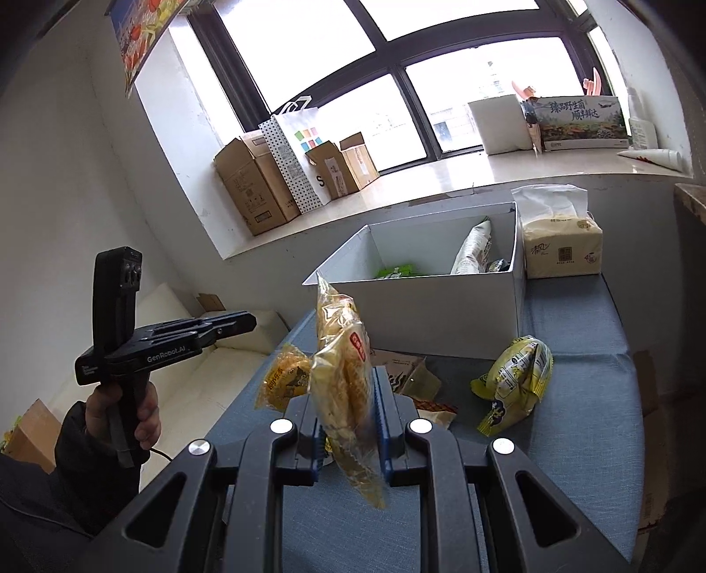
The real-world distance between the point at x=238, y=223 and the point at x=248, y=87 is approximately 0.768 metres.
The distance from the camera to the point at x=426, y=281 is 0.269 metres.
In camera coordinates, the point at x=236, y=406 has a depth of 0.414 metres.
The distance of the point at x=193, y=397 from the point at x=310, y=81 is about 1.489 metres.
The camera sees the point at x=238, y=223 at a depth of 1.034 metres.
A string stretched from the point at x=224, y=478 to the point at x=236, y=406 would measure 0.404 metres.
